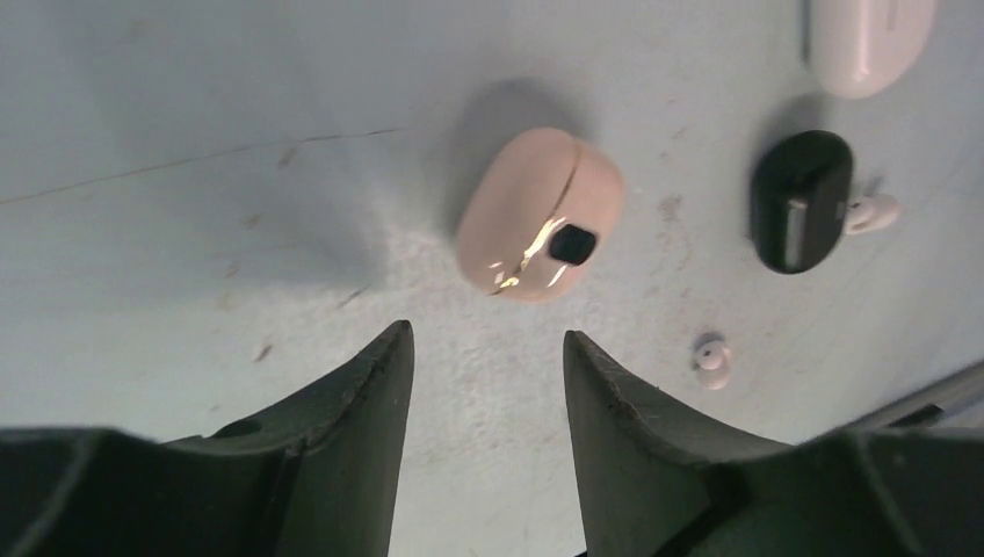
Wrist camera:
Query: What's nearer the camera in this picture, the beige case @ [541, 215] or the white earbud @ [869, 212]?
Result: the beige case
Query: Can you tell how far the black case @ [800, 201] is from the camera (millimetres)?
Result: It's 187 mm away.
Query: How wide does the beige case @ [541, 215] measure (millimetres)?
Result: 40 mm wide.
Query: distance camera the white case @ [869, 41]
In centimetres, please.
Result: It's roughly 15.6 cm from the lens.
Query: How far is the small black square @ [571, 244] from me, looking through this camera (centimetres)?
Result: Around 14.6 cm.
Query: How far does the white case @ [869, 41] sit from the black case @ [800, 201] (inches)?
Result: Around 2.2 in.
